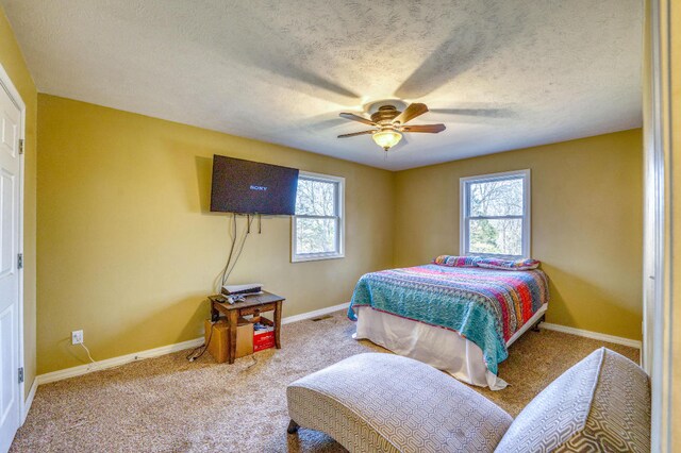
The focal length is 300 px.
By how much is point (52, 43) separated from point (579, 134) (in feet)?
15.7

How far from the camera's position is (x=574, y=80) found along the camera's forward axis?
2217mm

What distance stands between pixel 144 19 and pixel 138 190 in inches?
69.6

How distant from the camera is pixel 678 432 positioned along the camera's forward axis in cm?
43

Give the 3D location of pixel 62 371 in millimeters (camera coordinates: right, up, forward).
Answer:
(-2352, -1228, 2555)

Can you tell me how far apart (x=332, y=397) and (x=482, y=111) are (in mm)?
2670

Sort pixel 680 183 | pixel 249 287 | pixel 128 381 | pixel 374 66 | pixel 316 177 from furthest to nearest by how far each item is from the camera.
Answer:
pixel 316 177 → pixel 249 287 → pixel 128 381 → pixel 374 66 → pixel 680 183

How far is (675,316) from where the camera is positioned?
0.43 meters

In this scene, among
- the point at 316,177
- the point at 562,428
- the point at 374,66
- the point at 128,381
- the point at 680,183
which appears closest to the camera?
the point at 680,183

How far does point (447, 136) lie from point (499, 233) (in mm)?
1712

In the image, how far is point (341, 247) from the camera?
471 centimetres

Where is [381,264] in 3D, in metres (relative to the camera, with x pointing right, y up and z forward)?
(0.73, -0.67, 5.38)

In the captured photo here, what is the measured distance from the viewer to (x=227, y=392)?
237cm

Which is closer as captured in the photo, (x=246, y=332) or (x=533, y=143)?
(x=246, y=332)

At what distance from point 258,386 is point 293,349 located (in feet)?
2.46

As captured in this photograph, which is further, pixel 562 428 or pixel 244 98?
pixel 244 98

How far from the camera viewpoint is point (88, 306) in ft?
8.82

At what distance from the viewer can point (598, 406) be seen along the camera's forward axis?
2.75 ft

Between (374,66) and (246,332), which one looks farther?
(246,332)

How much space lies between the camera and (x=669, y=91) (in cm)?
44

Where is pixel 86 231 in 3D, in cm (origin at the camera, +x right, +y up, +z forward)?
(-225, -4, 268)

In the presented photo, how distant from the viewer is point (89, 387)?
2418 millimetres

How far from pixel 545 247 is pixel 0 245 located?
16.3 ft
